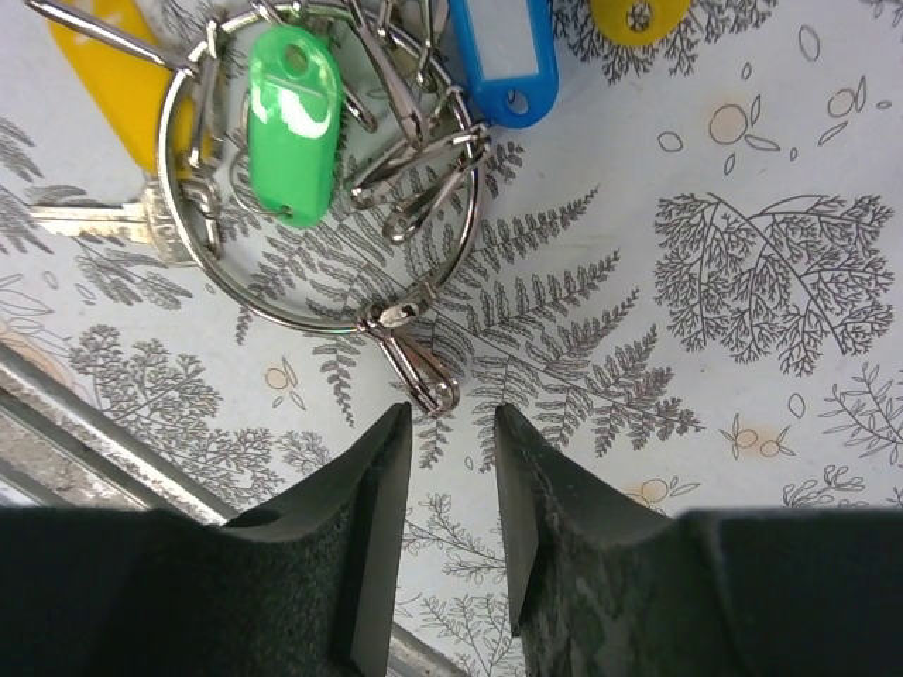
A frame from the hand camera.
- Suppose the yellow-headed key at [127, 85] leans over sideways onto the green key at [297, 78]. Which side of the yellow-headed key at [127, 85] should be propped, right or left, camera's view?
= right
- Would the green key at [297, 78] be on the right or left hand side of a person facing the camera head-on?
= right
